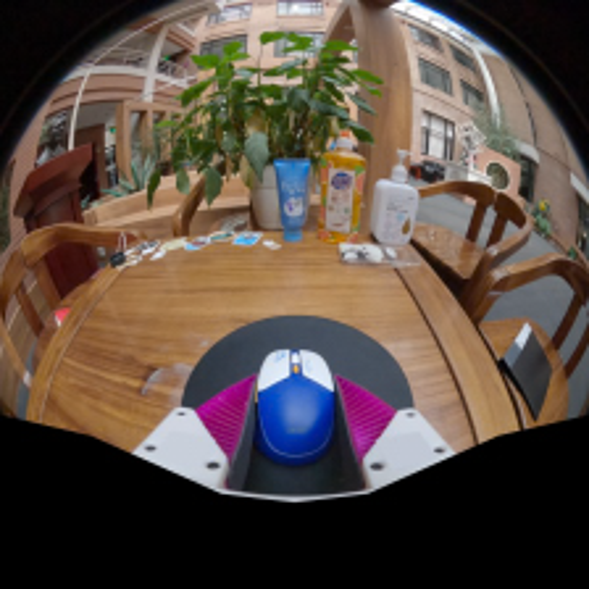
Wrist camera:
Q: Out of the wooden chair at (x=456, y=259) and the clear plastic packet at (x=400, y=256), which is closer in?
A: the clear plastic packet
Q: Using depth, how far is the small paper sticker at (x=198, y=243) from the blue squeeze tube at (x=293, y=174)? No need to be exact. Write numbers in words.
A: twenty-four centimetres
